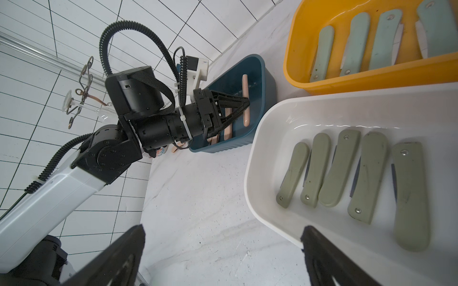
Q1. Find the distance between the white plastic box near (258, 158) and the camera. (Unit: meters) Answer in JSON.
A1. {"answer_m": 0.260}

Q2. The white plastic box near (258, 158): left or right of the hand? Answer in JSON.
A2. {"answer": "right"}

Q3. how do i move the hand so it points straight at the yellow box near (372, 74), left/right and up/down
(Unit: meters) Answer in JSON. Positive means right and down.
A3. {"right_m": 0.151, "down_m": -0.074}

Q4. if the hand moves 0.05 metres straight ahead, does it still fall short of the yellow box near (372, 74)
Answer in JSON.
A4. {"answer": true}

